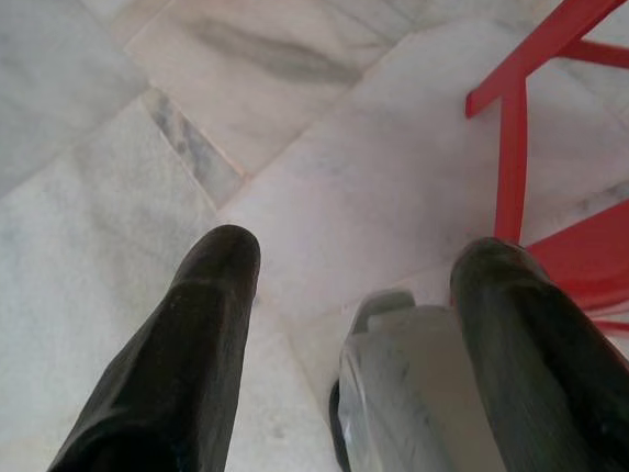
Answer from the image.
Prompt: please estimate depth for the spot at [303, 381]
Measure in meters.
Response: 0.539 m.

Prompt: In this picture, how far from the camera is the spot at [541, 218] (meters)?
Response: 0.585 m.

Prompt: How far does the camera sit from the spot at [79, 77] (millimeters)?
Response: 635 mm.

